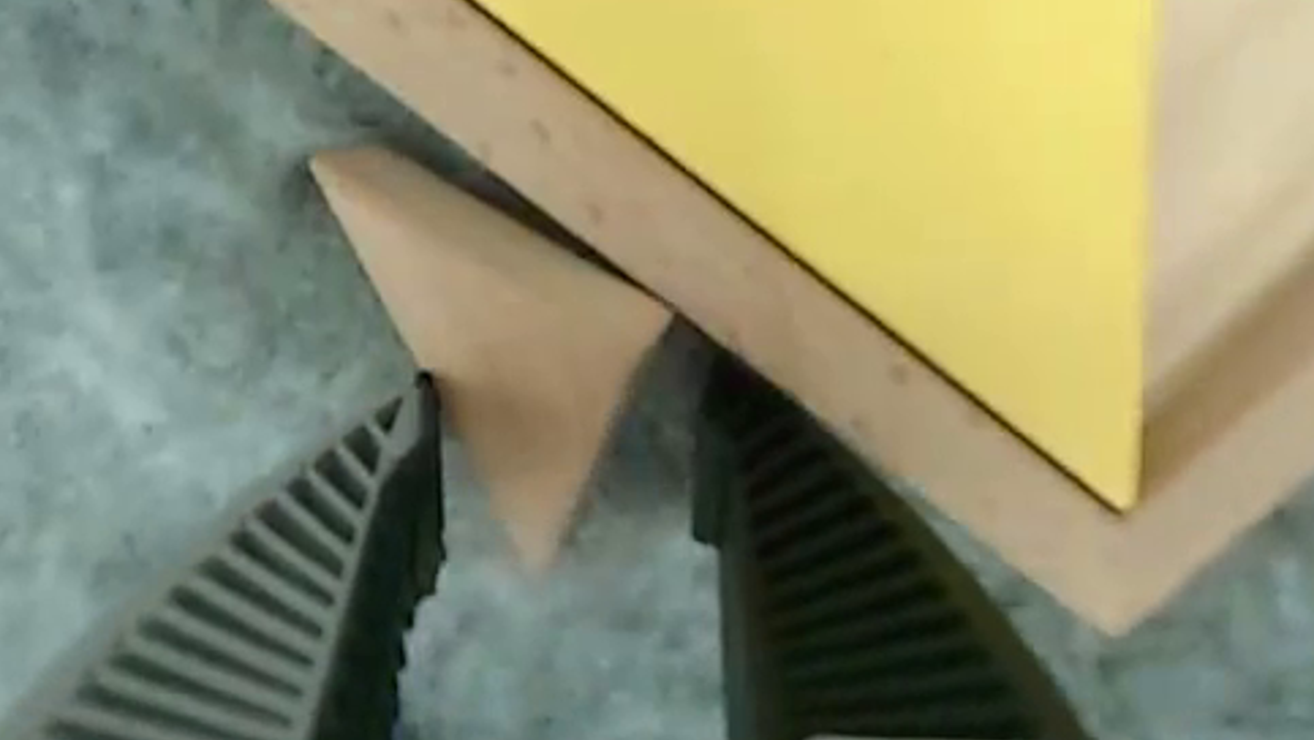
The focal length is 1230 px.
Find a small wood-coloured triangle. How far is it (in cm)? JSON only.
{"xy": [499, 314], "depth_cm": 11.4}
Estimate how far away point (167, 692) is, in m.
0.09
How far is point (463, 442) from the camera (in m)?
0.12
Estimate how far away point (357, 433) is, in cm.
11.2
